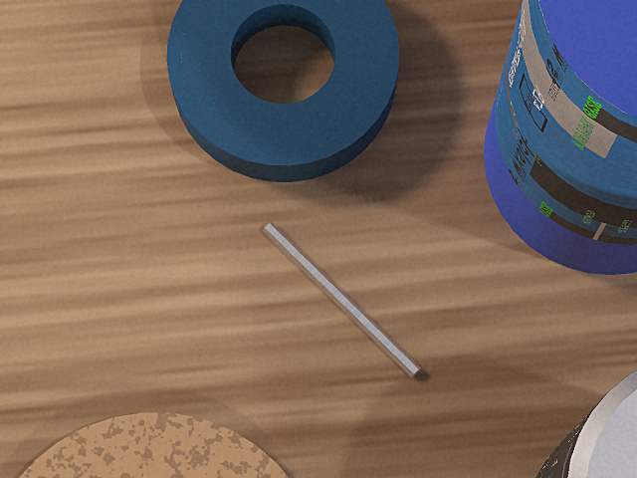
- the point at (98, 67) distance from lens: 59.4 centimetres
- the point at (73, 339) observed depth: 57.3 centimetres
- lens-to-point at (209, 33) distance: 57.6 centimetres
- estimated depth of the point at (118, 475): 56.0 centimetres
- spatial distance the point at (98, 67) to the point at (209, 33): 4.1 centimetres
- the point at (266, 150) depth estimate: 56.7 centimetres
